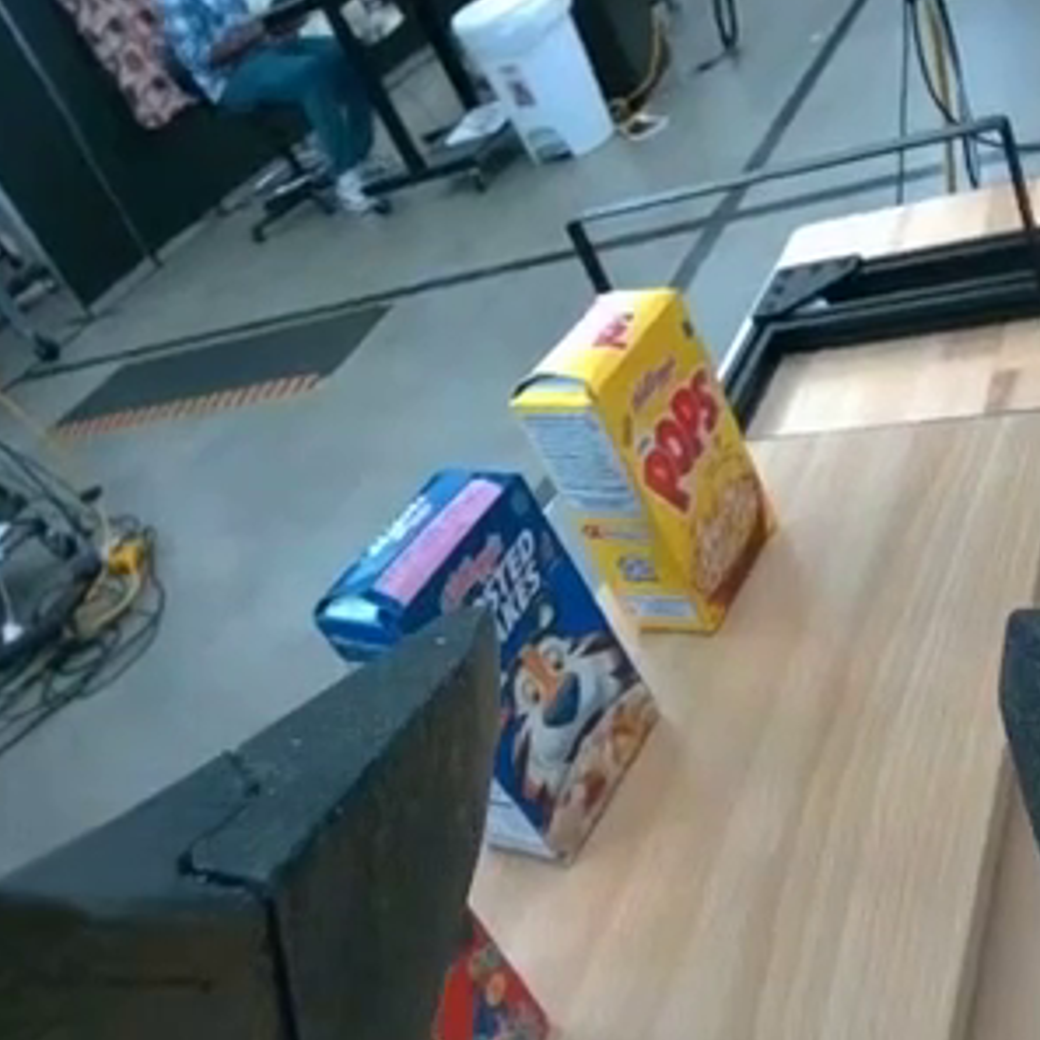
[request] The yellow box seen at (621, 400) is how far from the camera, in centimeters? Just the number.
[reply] 41.4
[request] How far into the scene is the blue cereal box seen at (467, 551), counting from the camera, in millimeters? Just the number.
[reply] 361
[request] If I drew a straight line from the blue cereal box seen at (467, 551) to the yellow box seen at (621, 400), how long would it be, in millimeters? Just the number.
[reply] 87
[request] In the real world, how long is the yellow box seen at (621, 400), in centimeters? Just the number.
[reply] 13.1
